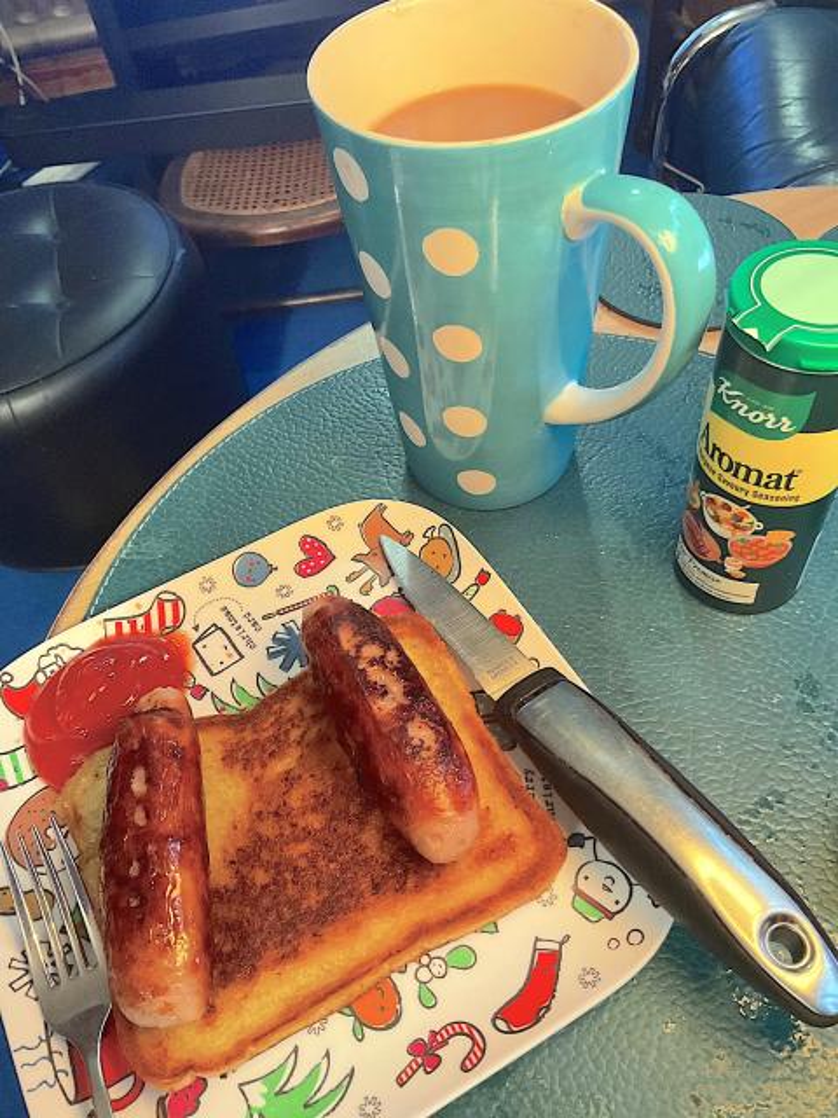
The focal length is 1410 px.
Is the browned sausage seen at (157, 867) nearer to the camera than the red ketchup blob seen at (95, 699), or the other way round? the browned sausage
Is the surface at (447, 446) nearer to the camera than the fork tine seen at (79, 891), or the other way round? the fork tine seen at (79, 891)
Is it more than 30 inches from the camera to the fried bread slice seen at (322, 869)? no
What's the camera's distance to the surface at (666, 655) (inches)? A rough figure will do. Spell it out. seventeen inches
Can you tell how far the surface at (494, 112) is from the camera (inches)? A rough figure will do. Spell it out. seventeen inches
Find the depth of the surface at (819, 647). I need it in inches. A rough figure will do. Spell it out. seventeen inches
